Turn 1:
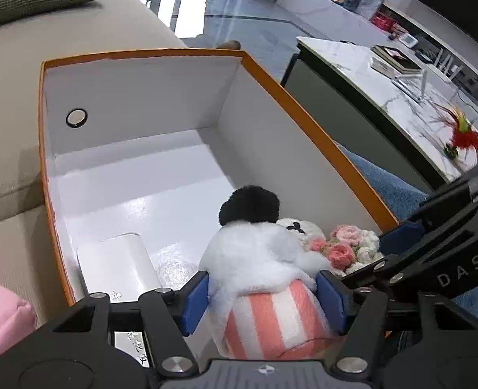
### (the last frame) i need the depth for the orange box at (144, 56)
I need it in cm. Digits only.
21.0

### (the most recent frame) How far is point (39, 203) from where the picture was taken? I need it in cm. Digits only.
23.7

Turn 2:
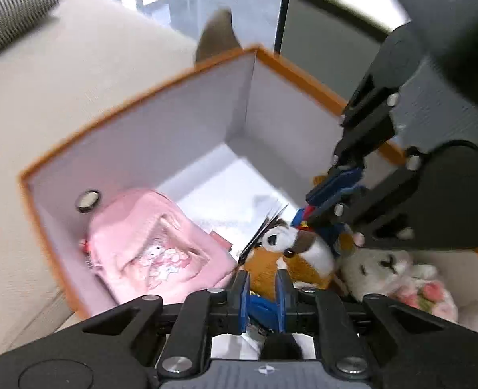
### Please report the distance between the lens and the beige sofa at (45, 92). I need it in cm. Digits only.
32.5

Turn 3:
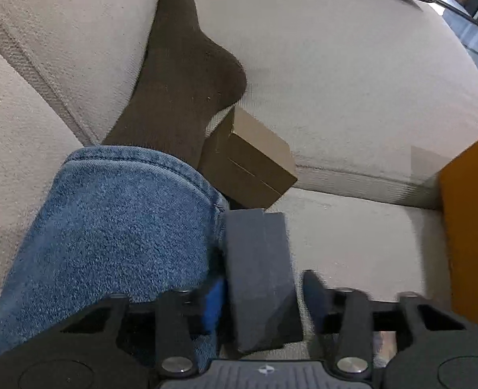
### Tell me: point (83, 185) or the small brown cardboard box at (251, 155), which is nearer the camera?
point (83, 185)

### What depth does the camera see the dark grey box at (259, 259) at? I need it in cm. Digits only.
13.4

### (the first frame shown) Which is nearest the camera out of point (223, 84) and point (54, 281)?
point (54, 281)

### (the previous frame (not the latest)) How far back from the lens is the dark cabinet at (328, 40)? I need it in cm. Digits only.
60.5

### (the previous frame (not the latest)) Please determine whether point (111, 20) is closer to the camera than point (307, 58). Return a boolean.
True

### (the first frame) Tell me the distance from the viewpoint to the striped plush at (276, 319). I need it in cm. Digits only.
10.8

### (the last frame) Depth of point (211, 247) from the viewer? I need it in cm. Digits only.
16.0

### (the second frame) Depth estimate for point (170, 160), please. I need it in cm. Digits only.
26.3

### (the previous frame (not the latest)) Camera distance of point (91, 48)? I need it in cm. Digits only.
37.0

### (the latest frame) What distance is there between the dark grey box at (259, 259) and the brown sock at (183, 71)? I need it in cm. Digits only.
19.7

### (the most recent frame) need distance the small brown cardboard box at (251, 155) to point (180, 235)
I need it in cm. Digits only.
6.7

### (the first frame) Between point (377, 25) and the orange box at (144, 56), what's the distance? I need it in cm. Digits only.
205.6

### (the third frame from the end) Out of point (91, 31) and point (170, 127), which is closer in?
point (170, 127)

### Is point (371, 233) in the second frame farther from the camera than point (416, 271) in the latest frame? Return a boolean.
False

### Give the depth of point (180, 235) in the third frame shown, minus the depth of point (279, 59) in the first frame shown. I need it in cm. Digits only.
-131.8

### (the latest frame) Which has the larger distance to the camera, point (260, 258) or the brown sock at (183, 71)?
brown sock at (183, 71)

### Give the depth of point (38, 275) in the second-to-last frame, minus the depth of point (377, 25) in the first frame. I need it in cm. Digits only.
-144.1

